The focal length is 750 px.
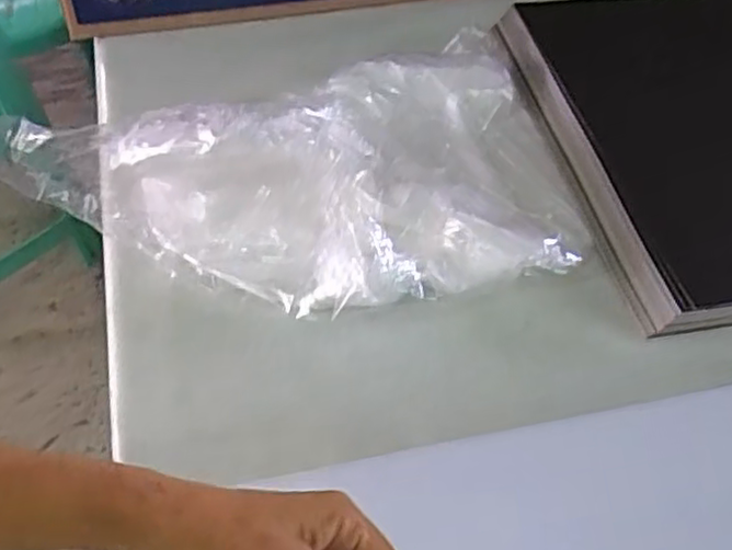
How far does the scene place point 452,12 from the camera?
82.5cm

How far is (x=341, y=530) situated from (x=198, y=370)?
0.725 ft

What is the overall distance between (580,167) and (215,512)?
47.4 centimetres

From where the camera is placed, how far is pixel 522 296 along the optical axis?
59.7 centimetres

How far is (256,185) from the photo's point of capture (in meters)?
0.586

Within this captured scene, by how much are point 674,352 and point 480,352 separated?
0.505ft

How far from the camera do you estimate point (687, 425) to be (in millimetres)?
528

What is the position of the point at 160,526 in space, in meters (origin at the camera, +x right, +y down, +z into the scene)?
(-0.086, 0.105, 0.319)

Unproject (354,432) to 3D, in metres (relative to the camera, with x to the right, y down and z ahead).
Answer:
(-0.008, 0.111, 0.540)

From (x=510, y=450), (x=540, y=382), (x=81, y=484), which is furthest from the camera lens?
(x=540, y=382)

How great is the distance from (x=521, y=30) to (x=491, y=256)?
295 mm

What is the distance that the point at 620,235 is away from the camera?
2.081 feet

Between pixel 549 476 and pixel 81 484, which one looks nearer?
pixel 81 484

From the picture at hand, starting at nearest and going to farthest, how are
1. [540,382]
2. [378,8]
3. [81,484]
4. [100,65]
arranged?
[81,484] → [540,382] → [100,65] → [378,8]

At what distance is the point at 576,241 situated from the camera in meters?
0.640

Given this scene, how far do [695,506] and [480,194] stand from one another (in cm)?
27.2

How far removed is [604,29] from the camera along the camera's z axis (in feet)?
2.762

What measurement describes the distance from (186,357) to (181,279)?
0.061 meters

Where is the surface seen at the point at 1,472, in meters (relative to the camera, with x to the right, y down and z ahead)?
(-0.152, 0.082, 0.315)

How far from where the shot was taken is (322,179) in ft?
1.894

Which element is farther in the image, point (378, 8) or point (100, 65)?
point (378, 8)

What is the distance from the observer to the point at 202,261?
56.8 centimetres

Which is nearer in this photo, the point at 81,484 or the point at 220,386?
the point at 81,484
